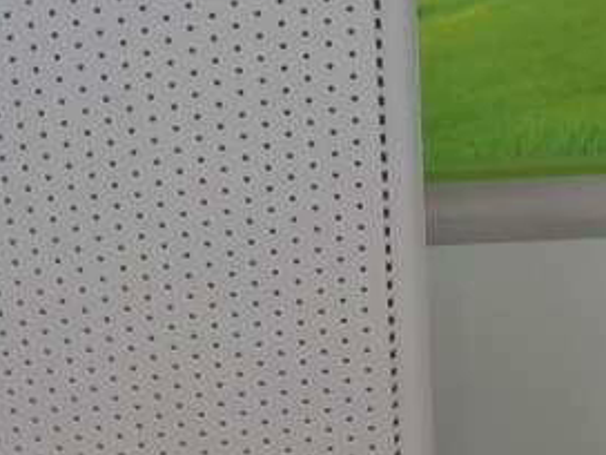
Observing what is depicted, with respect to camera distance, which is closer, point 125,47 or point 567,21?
point 125,47

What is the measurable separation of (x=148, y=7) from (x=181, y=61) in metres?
0.044

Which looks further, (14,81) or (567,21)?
(567,21)

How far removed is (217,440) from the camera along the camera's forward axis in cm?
70.3

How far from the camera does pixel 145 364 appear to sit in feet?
2.317

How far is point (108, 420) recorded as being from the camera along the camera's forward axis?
715mm

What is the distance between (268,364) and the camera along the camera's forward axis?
2.270 feet

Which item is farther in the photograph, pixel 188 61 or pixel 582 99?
pixel 582 99

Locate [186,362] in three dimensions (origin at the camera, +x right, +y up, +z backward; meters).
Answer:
(-0.092, -0.108, -0.701)

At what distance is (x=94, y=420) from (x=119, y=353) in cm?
6.0

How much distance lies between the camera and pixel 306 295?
683 mm

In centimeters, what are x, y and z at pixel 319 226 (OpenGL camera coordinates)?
(1.4, 0.0, -67.7)

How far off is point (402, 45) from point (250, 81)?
0.116 metres

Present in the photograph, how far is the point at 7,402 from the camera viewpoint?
726mm

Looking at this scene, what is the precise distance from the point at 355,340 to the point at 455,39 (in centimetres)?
59.9

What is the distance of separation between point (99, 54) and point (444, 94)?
58.2 centimetres

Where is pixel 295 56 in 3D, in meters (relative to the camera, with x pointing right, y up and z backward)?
(-0.004, 0.124, -0.669)

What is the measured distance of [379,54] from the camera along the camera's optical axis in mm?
663

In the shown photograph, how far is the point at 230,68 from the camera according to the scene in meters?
0.676

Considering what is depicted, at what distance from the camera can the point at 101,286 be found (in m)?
0.706

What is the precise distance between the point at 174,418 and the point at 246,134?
9.11 inches
